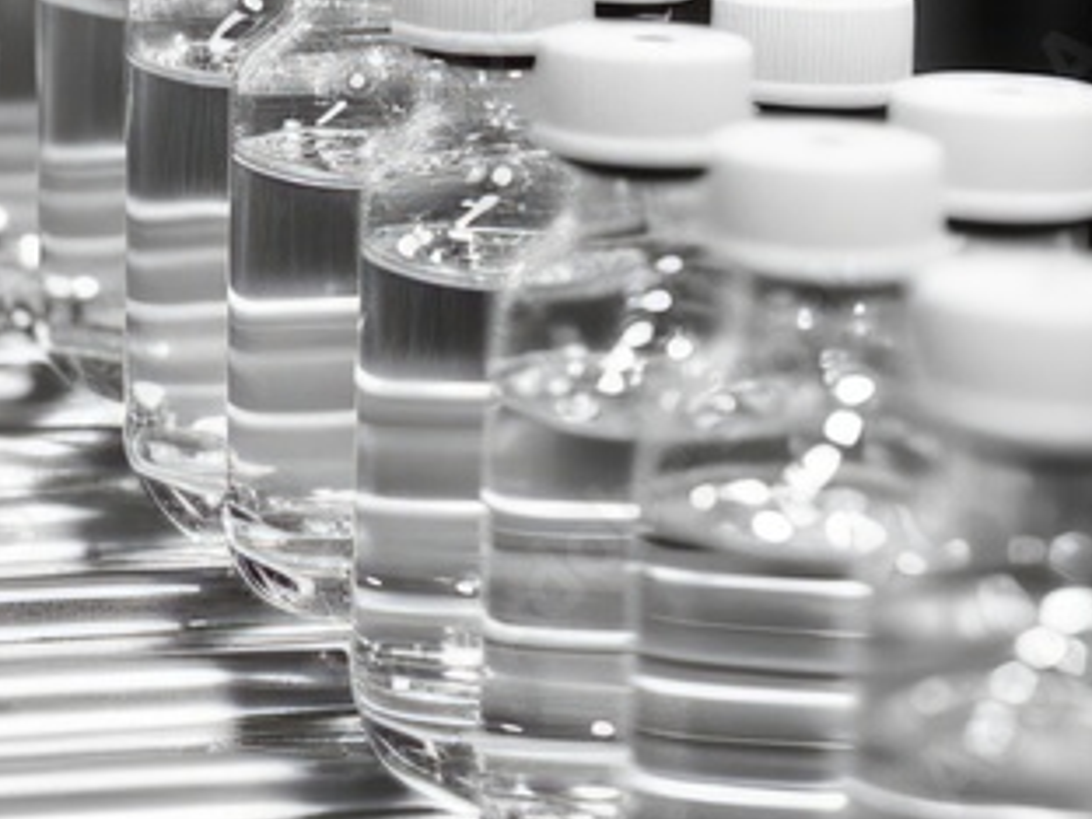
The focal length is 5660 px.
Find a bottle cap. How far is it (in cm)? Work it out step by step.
Pixel: (827, 201)
Edge pixels: (708, 194), (943, 204)
Apparent size = √((943 − 708)² + (204 − 194)²) = 235 px
True size ≈ 2.7 cm
Distance from the camera = focal length × true size ÷ apparent size = 5660 × 2.7 ÷ 235 = 65.0 cm
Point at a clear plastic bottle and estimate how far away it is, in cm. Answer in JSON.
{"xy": [771, 561], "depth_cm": 66.2}
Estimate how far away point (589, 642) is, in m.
0.701
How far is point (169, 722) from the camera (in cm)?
74.4
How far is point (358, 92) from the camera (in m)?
0.789
